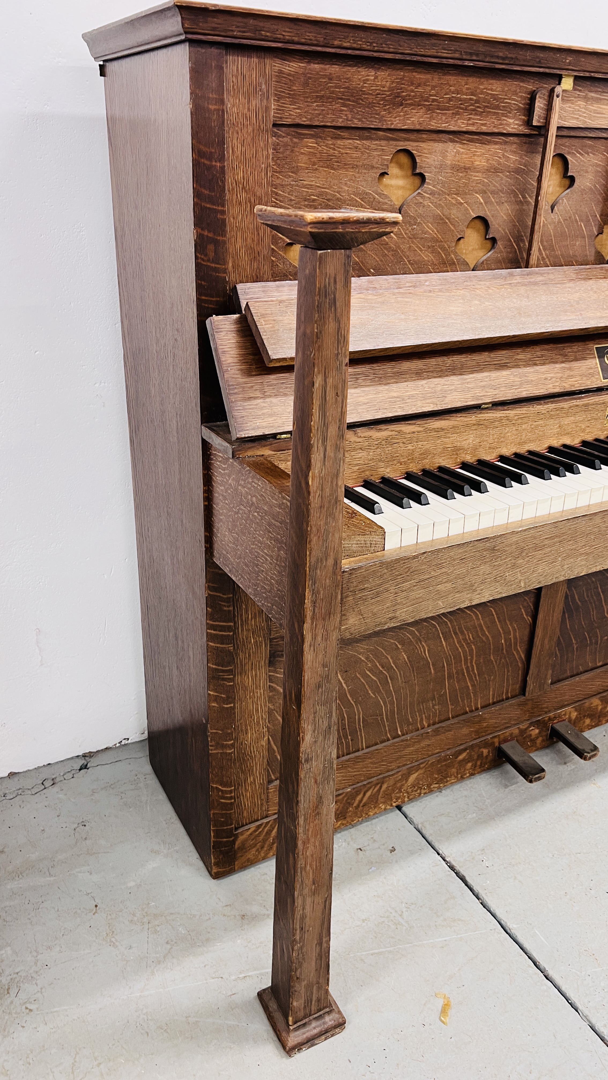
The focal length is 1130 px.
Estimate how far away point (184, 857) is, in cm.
190.1
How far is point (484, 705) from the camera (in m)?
2.10
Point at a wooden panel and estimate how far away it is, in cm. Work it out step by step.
Position in the image: (162, 414)
Opposite edges: (143, 57), (208, 867)
Apparent size = √((208 - 143)² + (867 - 57)²) = 813 px
True size ≈ 124.1 cm
Depth = focal length · true size / apparent size = 1130 · 124.1 / 813 = 172.5 cm
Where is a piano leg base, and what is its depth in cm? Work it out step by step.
Position in the image: (304, 1027)
Opposite edges: (266, 1016), (342, 1030)
Apparent size = √((342 - 266)² + (1030 - 1016)²) = 77 px
True size ≈ 10.9 cm
Depth = focal length · true size / apparent size = 1130 · 10.9 / 77 = 160.0 cm
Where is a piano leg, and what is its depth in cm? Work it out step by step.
Position in the image: (313, 663)
Opposite edges: (291, 1052), (323, 253)
Apparent size = √((323 - 291)² + (1052 - 253)²) = 800 px
True size ≈ 99.2 cm
Depth = focal length · true size / apparent size = 1130 · 99.2 / 800 = 140.1 cm
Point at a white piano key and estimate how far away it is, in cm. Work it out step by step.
Position in the image: (411, 518)
Opposite edges: (356, 489), (446, 536)
Apparent size = √((446 - 356)² + (536 - 489)²) = 102 px
True size ≈ 13.2 cm
Depth = focal length · true size / apparent size = 1130 · 13.2 / 102 = 146.2 cm
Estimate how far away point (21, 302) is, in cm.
182.6
